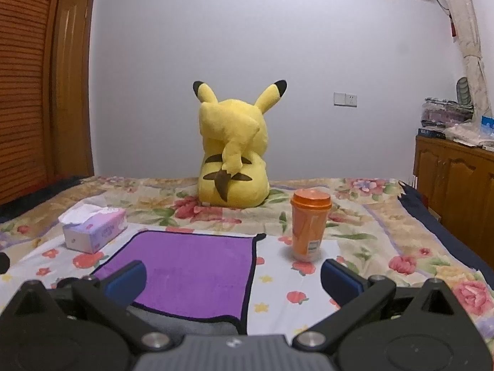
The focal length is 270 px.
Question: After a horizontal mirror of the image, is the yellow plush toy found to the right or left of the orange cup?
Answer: Right

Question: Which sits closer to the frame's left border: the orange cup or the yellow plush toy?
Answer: The yellow plush toy

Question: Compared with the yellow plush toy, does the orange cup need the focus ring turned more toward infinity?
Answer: No

